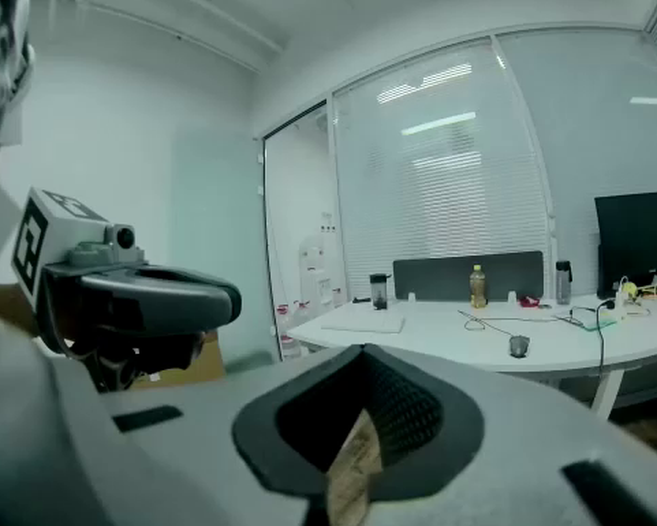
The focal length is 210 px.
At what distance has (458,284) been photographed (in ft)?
3.162

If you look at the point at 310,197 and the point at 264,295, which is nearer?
the point at 264,295

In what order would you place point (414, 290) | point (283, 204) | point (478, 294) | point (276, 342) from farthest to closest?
point (283, 204) → point (276, 342) → point (414, 290) → point (478, 294)

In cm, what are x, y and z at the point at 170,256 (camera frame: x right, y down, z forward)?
(-131.1, -3.2, 152.8)

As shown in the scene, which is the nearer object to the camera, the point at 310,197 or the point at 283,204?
the point at 310,197

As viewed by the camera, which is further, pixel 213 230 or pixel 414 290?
pixel 213 230

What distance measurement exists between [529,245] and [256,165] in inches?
93.93

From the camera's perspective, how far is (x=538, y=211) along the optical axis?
68.5 centimetres

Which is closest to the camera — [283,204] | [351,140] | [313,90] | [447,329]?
[447,329]

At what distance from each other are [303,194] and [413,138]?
59.90 inches

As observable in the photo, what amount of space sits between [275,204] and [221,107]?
125.8cm

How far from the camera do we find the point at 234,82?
1.804m

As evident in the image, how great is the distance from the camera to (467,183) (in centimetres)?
90.4

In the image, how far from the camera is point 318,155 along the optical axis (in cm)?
222.1

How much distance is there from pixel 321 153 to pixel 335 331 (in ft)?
6.699

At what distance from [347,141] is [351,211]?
542mm

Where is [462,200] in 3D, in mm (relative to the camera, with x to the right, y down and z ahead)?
(722, -336, 935)

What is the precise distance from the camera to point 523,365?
37.4 centimetres

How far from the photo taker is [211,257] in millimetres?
1752

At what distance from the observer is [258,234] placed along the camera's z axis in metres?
2.055

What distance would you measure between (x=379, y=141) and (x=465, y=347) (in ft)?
4.246

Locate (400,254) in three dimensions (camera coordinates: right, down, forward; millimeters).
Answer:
(439, -47, 1196)

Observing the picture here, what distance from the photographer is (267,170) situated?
2110mm
